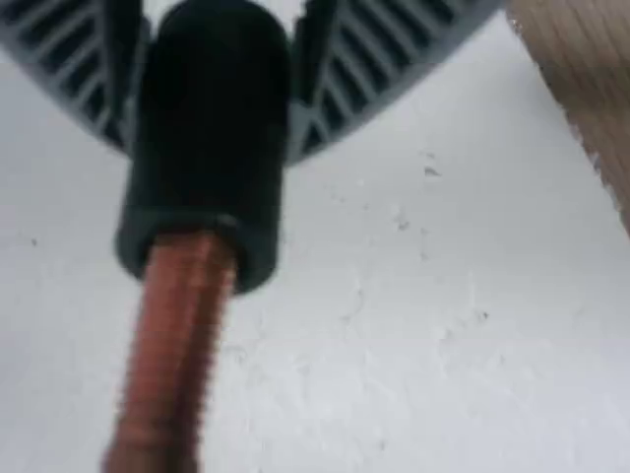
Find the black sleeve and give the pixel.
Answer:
[208, 138]

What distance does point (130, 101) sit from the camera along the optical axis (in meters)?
0.092

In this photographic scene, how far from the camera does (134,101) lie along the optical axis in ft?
0.302

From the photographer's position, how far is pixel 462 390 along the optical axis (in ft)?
0.713

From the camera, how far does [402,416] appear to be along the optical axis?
213mm
